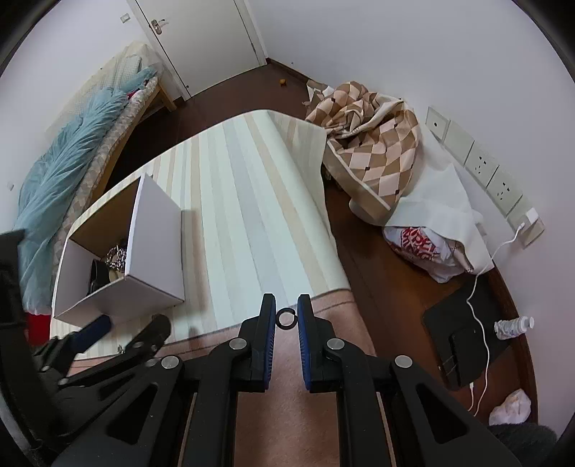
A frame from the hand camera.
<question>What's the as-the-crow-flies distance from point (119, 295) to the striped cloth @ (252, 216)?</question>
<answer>0.15 metres.</answer>
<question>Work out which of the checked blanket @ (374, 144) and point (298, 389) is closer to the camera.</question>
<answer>Point (298, 389).</answer>
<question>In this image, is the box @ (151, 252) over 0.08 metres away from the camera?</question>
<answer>Yes.</answer>
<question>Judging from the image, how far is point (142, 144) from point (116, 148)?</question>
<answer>1.05 metres.</answer>
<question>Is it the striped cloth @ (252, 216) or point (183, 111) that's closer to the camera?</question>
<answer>The striped cloth @ (252, 216).</answer>
